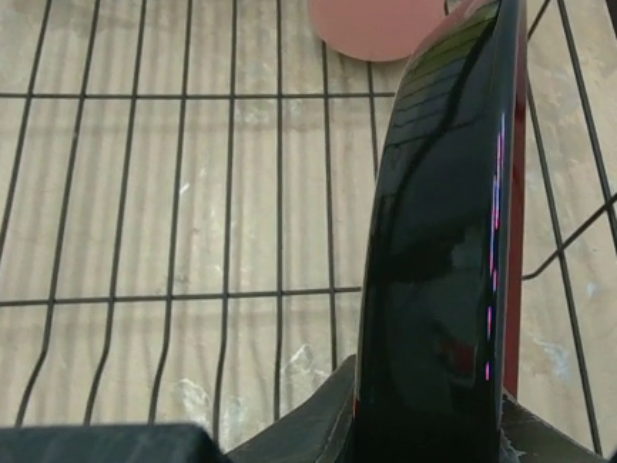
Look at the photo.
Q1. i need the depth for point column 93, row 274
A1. Approx. 0.345 m.

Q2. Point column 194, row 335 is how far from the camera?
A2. Approx. 0.330 m.

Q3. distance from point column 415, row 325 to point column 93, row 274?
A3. Approx. 0.287 m.

